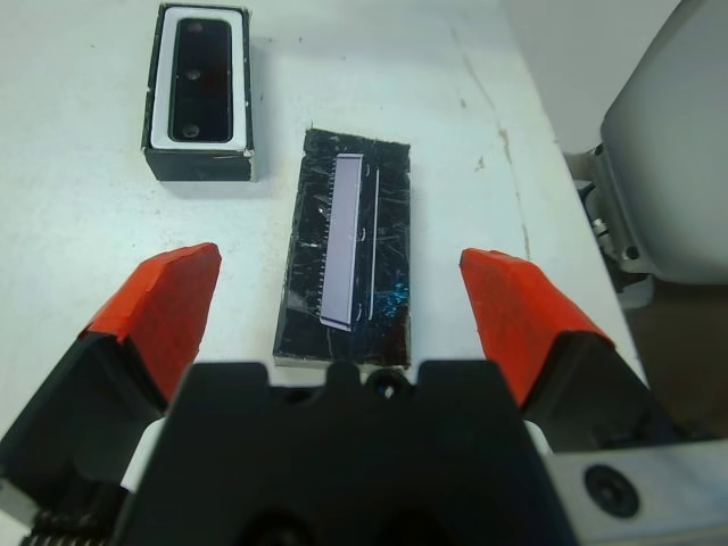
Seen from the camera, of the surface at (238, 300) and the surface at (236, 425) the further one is the surface at (238, 300).
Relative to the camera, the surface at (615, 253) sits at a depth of 24.8 centimetres.
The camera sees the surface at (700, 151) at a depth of 17.8 centimetres.
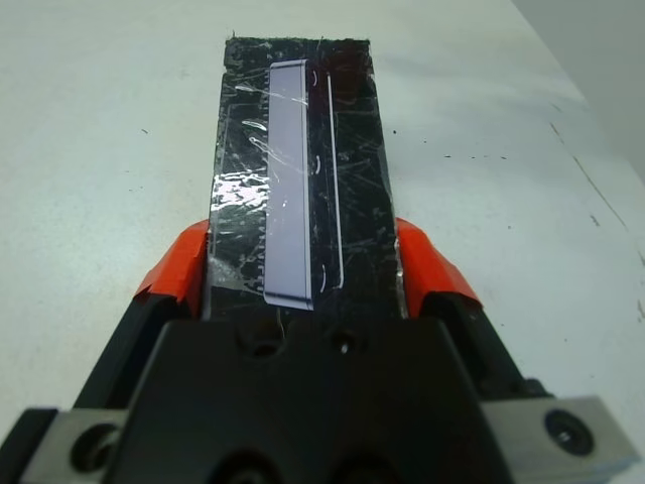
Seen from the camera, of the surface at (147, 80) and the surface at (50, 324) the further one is the surface at (147, 80).
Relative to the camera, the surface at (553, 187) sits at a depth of 15.4 centimetres.
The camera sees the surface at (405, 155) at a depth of 14.3 centimetres.
